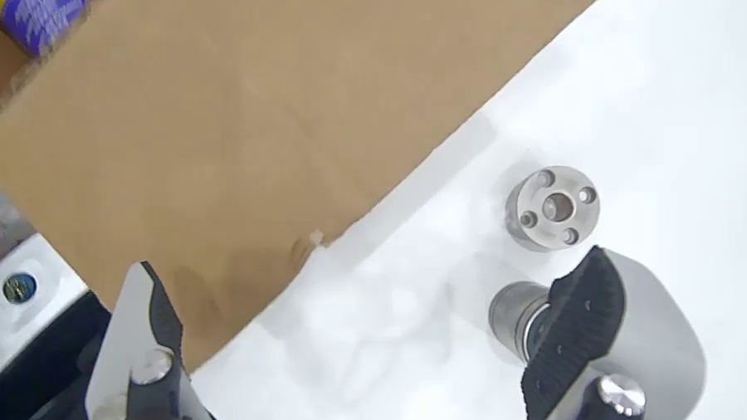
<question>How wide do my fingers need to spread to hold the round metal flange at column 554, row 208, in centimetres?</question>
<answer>6.3 cm</answer>
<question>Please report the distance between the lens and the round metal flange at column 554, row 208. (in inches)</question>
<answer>10.8 in</answer>
